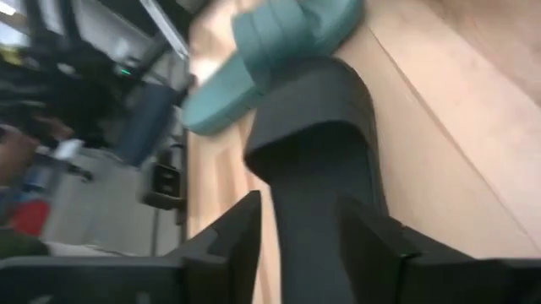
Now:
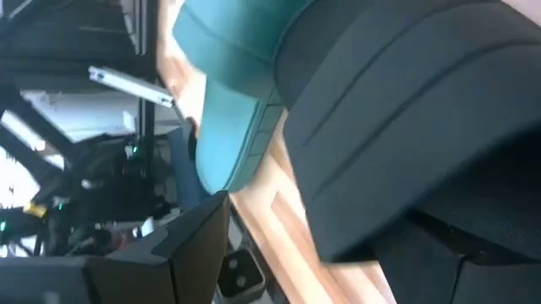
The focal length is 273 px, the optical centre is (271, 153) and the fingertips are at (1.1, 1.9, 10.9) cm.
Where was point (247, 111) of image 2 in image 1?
[243, 88]
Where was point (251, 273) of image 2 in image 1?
[175, 188]
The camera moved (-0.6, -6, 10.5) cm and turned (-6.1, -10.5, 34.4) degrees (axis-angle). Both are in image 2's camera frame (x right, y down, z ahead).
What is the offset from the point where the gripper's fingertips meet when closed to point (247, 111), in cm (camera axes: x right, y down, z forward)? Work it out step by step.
In image 1: (243, 88)
Lens distortion: small
Without the rotation = (243, 88) rotated by (6.1, 10.5, -34.4) degrees = (249, 72)
Shift in y = 72 - 111 = -39 px
Pixels from centre = 72 - 153 = -81 px
Depth = (focal length * move down - pixels from centre * move ahead) / shift = (273 * (-6) - (-81) * 10.5) / (-39) = (-1638 - (-850.5)) / (-39) = -787.5 / (-39) = 20.2 cm
Right of the camera = (x - centre x) * depth / focal length = (247 - 271) * 20.2 / 273 = -1.8 cm
Down from the camera = (y - centre y) * depth / focal length = (111 - 153) * 20.2 / 273 = -3.1 cm
Offset = (right, down, depth) - fingertips = (-1.8, -3.1, 20.2) - (1.1, 1.9, 10.9) = (-2.9, -5.0, 9.3) cm
Between the fingers? no
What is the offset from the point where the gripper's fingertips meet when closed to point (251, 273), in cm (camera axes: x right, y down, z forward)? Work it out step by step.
In image 1: (175, 188)
Lens distortion: small
Without the rotation = (175, 188) rotated by (6.1, 10.5, -34.4) degrees = (253, 191)
Shift in y = 191 - 273 = -82 px
Pixels from centre = 191 - 153 = 38 px
Depth = (focal length * move down - pixels from centre * move ahead) / shift = (273 * (-6) - 38 * 10.5) / (-82) = (-1638 - 399) / (-82) = -2037 / (-82) = 24.8 cm
Right of the camera = (x - centre x) * depth / focal length = (251 - 271) * 24.8 / 273 = -1.8 cm
Down from the camera = (y - centre y) * depth / focal length = (273 - 153) * 24.8 / 273 = 10.9 cm
Offset = (right, down, depth) - fingertips = (-1.8, 10.9, 24.8) - (1.1, 1.9, 10.9) = (-2.9, 9.0, 13.9) cm
Between the fingers? no
